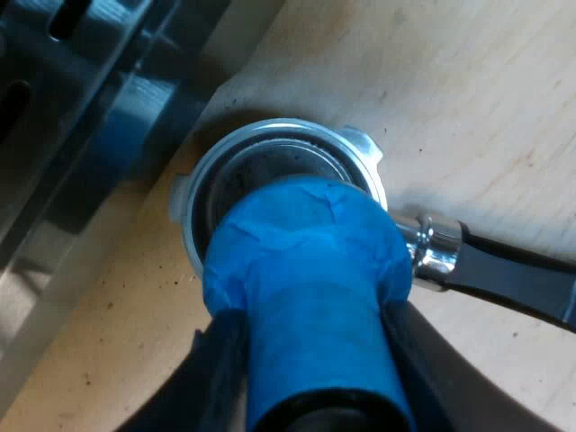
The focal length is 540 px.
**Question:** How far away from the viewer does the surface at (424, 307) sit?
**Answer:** ~8 inches

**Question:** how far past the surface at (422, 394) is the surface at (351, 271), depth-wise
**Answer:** ~1 inch

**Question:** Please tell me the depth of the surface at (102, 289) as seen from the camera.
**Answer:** ~8 inches

